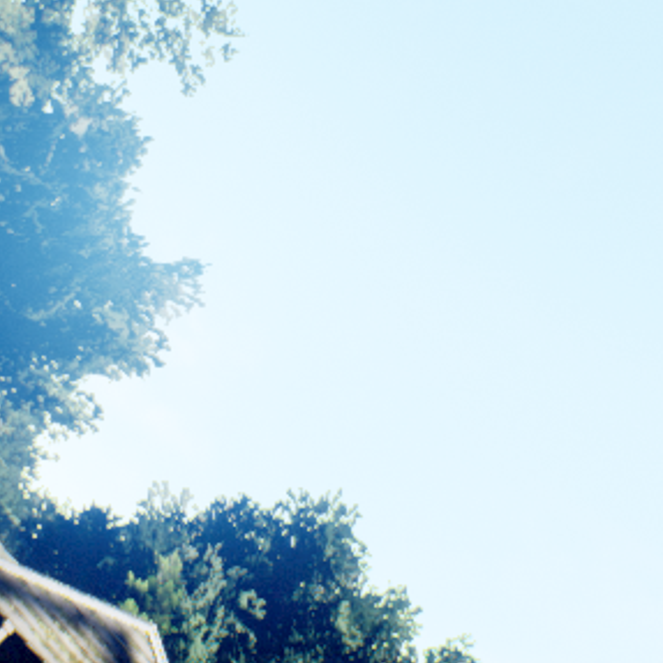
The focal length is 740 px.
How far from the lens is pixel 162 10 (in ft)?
68.8

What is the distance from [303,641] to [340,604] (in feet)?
12.1

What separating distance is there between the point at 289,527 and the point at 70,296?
1011 inches

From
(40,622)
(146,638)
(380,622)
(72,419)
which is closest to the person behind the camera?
(40,622)

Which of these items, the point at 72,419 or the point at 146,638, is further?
the point at 72,419

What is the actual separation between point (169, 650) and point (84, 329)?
2041 centimetres

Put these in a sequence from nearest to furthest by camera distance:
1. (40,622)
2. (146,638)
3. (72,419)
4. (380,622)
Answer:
(40,622)
(146,638)
(72,419)
(380,622)

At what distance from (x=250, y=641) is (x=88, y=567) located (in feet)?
40.2

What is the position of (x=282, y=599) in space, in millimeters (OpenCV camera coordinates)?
(-3934, 18671, 54404)

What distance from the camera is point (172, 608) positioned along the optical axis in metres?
43.5

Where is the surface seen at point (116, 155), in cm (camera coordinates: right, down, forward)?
(-1490, -1212, 4820)

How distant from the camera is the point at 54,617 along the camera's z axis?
1707cm

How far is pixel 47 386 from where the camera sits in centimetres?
4893

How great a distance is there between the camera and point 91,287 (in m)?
49.1

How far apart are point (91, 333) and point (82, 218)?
25.3 ft

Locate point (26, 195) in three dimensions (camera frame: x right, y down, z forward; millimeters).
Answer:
(-21175, -9433, 47762)

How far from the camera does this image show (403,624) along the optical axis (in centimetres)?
6139

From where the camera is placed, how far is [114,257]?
47.7m

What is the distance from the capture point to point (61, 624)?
17162mm

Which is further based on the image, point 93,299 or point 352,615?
point 352,615

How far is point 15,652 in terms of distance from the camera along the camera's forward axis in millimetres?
19947

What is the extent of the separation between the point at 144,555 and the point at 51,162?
2795cm
